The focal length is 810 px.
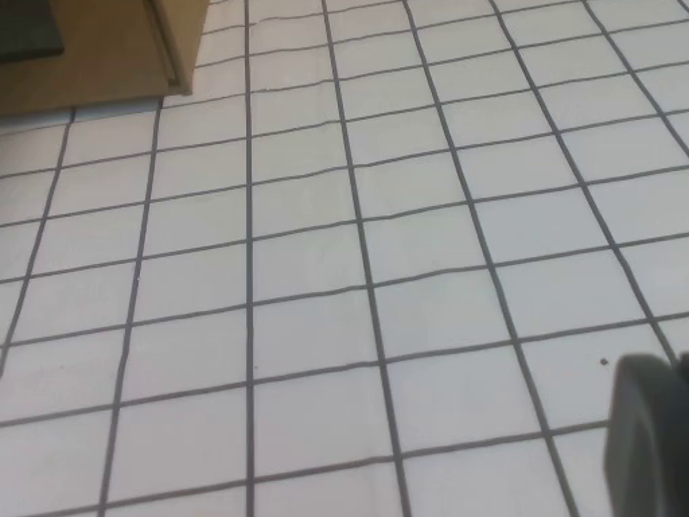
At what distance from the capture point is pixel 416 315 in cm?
30.2

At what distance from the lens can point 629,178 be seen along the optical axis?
0.343 m

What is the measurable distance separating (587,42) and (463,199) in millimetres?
142

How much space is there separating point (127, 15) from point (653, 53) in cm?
26.4

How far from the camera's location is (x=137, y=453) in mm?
275

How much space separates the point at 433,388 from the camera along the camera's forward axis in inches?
10.90

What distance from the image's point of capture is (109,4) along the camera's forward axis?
40.3cm

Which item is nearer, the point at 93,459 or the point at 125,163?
the point at 93,459

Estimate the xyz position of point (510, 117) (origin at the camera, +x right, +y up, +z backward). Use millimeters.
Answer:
(79, 67, -388)

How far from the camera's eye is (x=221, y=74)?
0.457 meters

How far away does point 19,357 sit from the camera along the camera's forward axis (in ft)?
1.035

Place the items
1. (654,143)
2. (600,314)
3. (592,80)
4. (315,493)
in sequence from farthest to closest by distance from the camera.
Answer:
(592,80), (654,143), (600,314), (315,493)

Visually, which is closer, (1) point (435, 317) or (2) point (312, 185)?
(1) point (435, 317)

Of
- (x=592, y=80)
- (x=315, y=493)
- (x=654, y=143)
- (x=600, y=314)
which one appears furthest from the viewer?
(x=592, y=80)

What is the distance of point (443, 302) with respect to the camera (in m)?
0.306

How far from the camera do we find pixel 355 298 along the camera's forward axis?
1.028 ft

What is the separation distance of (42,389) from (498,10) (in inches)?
12.70

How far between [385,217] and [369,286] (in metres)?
0.042

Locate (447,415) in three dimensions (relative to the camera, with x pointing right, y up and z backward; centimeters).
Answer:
(3.4, -5.2, -26.8)

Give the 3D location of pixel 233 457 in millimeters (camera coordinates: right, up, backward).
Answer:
(-36, -65, -268)

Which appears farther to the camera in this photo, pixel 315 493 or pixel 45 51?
pixel 45 51

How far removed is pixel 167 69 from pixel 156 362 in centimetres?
18.8

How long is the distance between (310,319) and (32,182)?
0.588 ft
